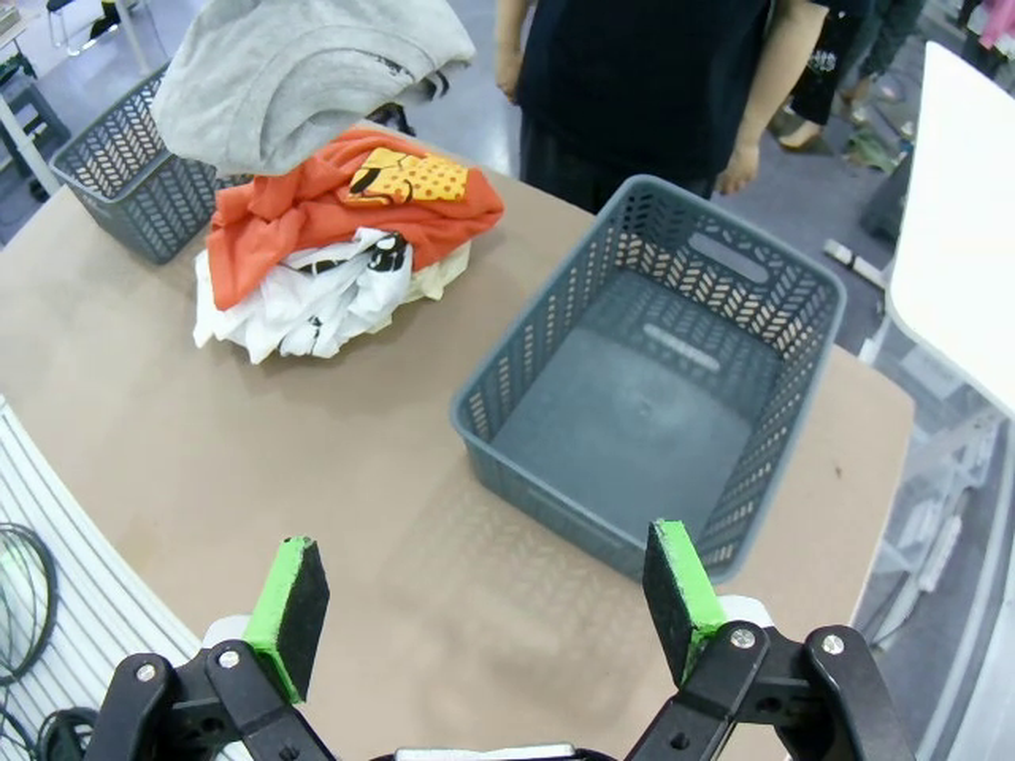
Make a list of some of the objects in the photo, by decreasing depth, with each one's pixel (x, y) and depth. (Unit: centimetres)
1. white table: [952, 279], 62.9 cm
2. white table: [107, 614], 54.8 cm
3. gray plastic basket: [670, 367], 54.4 cm
4. gray plastic basket: [154, 202], 53.5 cm
5. orange shirt: [257, 224], 48.1 cm

